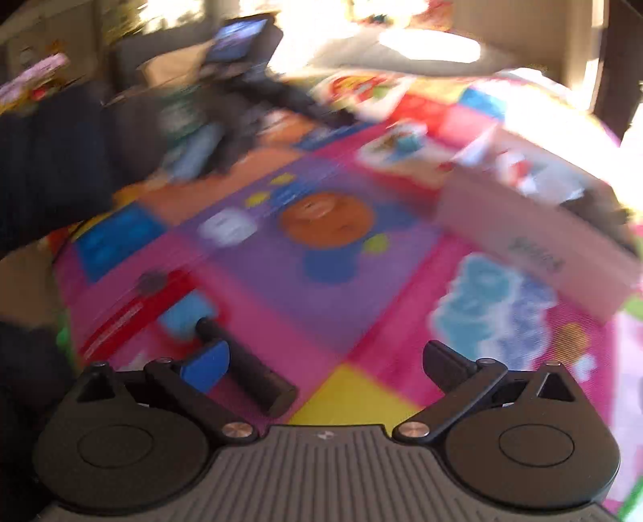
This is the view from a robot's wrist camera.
which of the point at [172, 81] and the black cylindrical rod at [245, 369] does the camera see from farther away

point at [172, 81]

Please report the distance between the lens and the point at [348, 467]. Measure in cm. Digits only.

4.6

What is the direct line distance between the point at [412, 135] and the black cylindrical rod at [245, 369]? Measure in cm. Digits only.

35.8

